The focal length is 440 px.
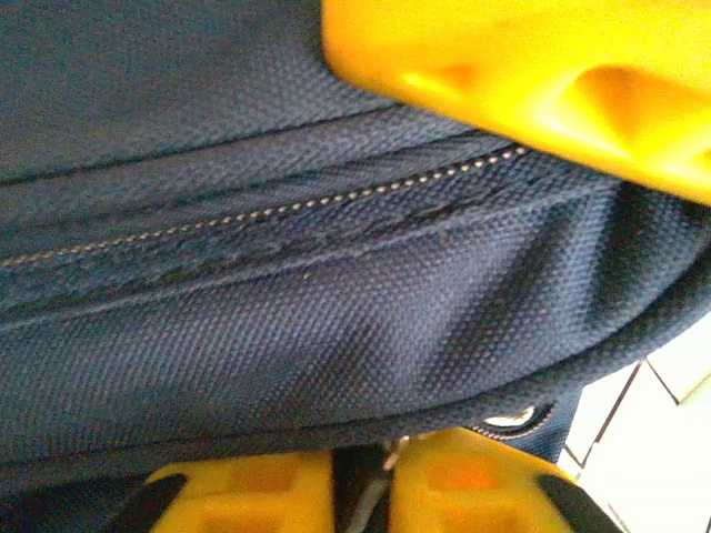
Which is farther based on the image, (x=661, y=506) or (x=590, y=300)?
(x=661, y=506)

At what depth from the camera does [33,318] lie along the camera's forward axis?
0.06 metres

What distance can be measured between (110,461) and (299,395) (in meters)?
0.03

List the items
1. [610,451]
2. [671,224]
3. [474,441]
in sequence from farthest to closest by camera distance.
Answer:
[610,451] > [474,441] > [671,224]

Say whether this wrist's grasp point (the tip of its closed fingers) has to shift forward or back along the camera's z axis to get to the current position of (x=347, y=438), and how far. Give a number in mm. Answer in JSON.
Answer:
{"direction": "back", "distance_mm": 34}

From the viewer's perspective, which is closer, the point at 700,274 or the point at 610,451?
the point at 700,274

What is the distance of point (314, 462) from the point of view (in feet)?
0.22

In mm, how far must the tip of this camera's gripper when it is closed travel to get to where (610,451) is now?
234

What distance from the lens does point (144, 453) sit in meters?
0.07

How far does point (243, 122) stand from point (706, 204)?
2.15 inches

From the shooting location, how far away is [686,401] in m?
0.30

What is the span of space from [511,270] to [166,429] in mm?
53

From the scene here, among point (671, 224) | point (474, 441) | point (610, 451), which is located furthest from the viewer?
point (610, 451)

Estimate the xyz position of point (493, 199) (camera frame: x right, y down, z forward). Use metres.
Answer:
(0.017, -0.009, 0.054)

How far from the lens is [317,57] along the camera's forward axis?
5.2 centimetres

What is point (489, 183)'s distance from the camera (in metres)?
0.05

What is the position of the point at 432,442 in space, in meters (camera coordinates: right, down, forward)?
(0.013, 0.029, 0.073)

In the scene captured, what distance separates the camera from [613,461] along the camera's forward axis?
0.26 metres

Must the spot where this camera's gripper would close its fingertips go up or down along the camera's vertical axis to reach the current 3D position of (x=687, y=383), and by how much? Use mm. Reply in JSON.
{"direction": "down", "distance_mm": 47}

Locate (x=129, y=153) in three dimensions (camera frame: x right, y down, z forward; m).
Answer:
(-0.029, -0.015, 0.056)

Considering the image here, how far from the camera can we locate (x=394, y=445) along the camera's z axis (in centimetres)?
6.8

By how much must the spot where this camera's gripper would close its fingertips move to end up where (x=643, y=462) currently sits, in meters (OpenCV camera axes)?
(0.177, 0.084, 0.173)

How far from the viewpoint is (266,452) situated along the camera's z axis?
6.4 centimetres

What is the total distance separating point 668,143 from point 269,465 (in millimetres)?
66

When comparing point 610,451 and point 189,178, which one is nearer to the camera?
point 189,178

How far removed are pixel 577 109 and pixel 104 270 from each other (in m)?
0.06

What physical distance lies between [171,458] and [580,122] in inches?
2.70
